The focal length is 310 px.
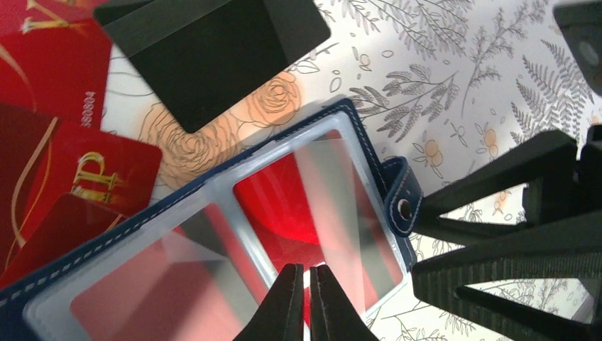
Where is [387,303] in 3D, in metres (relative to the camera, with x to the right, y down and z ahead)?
(0.048, 0.075, 0.172)

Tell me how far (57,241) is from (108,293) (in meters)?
0.03

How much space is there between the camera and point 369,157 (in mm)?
156

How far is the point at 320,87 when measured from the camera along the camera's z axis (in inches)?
5.86

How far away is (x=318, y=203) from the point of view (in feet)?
0.45

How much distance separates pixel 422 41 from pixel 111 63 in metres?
0.16

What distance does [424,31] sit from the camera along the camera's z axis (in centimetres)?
17.9

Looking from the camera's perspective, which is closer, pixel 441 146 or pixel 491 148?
pixel 441 146

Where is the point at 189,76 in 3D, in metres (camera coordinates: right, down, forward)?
(-0.045, -0.037, 0.122)

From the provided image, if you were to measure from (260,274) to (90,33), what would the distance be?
10.9 centimetres

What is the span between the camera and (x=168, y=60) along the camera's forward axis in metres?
0.12

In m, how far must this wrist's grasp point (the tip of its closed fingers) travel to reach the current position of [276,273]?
0.04

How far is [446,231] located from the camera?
156 mm

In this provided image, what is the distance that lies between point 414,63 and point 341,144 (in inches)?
3.03

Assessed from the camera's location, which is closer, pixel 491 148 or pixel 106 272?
pixel 106 272

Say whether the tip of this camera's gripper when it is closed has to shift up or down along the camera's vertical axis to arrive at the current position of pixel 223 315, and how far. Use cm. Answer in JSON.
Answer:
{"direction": "down", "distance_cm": 2.2}

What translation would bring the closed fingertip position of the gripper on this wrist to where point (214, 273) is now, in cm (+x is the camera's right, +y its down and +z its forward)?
(-3.5, 0.5, 2.1)

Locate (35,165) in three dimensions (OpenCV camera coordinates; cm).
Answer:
(-8.8, -0.1, 10.0)

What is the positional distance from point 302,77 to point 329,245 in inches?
3.08

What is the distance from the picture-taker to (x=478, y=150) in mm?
204

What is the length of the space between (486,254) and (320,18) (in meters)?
0.12

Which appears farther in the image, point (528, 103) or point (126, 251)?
point (528, 103)

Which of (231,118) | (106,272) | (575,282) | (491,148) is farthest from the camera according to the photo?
(575,282)

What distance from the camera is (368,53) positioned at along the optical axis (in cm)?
16.1

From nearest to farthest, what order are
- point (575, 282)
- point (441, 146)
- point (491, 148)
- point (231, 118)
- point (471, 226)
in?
point (231, 118), point (471, 226), point (441, 146), point (491, 148), point (575, 282)

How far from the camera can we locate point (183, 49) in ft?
0.40

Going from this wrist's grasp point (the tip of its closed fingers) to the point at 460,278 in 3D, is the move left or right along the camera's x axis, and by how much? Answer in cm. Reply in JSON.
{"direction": "right", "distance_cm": 5.5}
